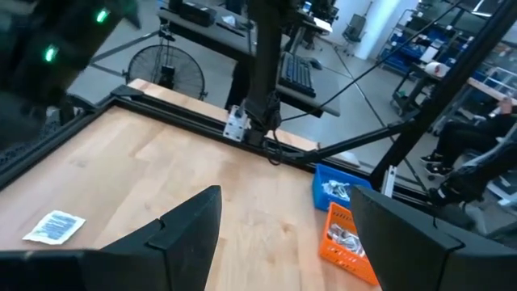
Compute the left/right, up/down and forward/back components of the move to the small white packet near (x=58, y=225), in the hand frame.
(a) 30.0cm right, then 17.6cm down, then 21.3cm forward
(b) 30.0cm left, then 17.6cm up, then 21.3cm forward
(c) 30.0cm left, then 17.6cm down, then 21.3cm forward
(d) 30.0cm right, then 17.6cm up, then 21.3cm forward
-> c
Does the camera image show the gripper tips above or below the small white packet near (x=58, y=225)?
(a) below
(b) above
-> b
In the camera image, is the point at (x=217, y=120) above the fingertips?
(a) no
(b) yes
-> b
